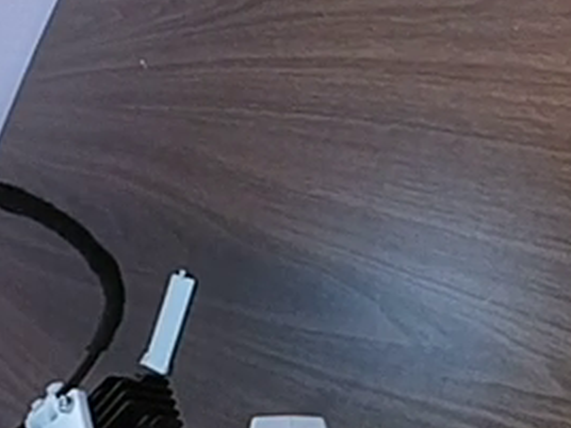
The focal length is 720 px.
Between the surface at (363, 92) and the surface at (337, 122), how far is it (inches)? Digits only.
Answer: 0.9
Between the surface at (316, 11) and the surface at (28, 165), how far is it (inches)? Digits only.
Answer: 14.8
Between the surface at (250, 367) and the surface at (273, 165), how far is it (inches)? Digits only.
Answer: 4.8
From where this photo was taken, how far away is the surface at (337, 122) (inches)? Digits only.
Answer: 16.0
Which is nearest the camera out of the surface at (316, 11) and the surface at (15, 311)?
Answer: surface at (316, 11)
